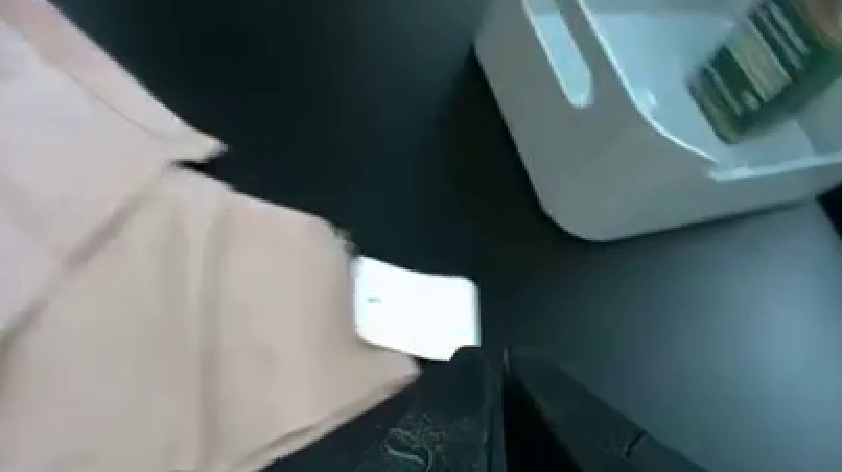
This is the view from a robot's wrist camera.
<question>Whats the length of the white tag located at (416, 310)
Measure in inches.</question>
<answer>1.9</answer>
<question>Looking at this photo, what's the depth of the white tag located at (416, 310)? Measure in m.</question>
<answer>0.253</answer>
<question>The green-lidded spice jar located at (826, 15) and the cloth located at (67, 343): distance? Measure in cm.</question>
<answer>31.0</answer>
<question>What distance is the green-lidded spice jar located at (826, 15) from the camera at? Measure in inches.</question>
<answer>11.1</answer>
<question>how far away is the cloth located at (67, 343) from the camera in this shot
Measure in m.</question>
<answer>0.202</answer>
